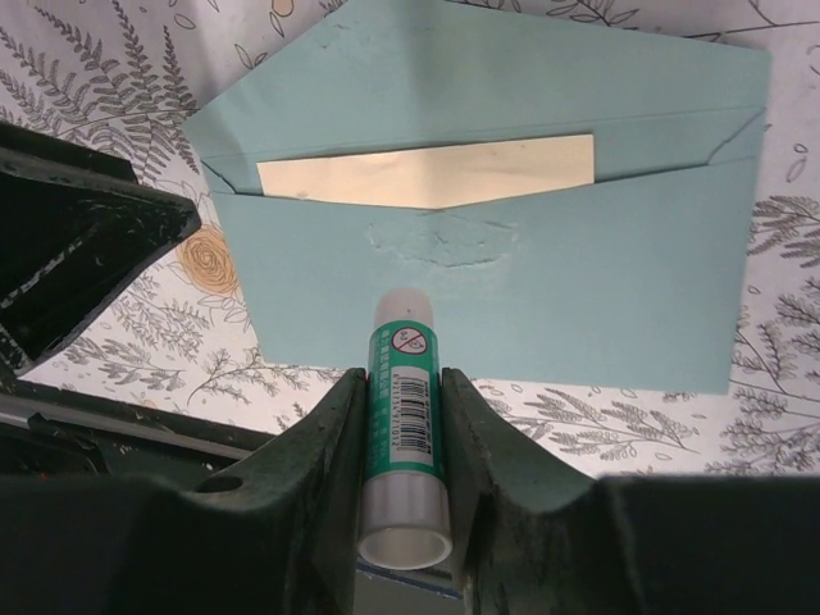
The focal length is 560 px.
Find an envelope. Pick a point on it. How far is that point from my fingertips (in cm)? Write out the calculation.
Where the fingertips would meet: pixel (404, 382), depth ≈ 14.9 cm
Envelope: pixel (581, 278), depth ≈ 21.7 cm
Ahead = object depth - fingertip depth = 21.7 - 14.9 = 6.8 cm
Right of the fingertips ≈ 6.9 cm
Down from the fingertips ≈ -3.2 cm
Total distance = √(ahead² + right² + down²) = √(6.8² + 6.9² + (-3.2)²) = 10.2 cm
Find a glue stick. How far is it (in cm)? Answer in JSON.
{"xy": [404, 543], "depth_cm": 11.0}
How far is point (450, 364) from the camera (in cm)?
26.0
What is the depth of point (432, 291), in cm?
24.3
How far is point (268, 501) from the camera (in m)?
0.063
